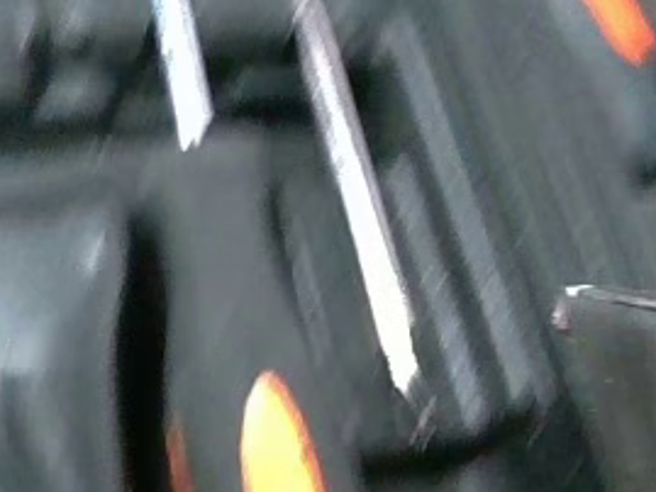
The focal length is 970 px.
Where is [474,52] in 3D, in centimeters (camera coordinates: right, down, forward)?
(2.3, -3.1, 15.9)

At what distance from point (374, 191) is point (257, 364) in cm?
3.6

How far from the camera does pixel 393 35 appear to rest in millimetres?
159

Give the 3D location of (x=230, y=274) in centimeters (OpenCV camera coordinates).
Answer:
(-1.4, 0.4, 13.4)

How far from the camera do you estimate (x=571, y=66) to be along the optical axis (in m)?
0.164

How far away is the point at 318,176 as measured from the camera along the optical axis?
0.501 feet

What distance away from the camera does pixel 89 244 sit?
132 millimetres

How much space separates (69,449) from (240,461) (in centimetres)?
2.1

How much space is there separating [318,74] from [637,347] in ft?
0.255

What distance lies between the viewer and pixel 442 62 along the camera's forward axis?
15.7 cm

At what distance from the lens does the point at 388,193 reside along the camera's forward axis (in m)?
0.151

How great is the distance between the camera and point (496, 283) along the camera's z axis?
141mm

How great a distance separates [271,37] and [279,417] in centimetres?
6.4

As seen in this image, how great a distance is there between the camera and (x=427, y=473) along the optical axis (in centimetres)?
13.6

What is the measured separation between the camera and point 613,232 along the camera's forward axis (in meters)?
0.149

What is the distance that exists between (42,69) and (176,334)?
48mm

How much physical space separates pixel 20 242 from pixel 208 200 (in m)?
0.027

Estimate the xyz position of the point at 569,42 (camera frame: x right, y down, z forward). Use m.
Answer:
(0.039, -0.033, 0.166)
